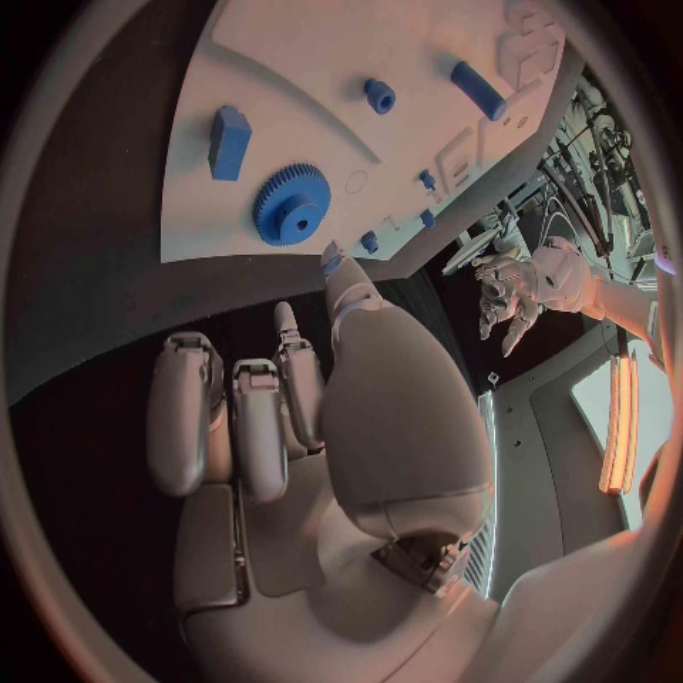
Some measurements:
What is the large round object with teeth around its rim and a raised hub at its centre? It is a gear.
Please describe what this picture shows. A wrist-camera view shows a robotic hand beside a pale board holding several loose parts, with another robotic hand visible in the background.
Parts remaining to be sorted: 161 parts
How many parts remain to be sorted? 161 parts
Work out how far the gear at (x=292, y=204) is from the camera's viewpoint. about 11.2 cm
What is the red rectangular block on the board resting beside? The rectangular block is blue, not red, and it rests near a large toothed wheel.
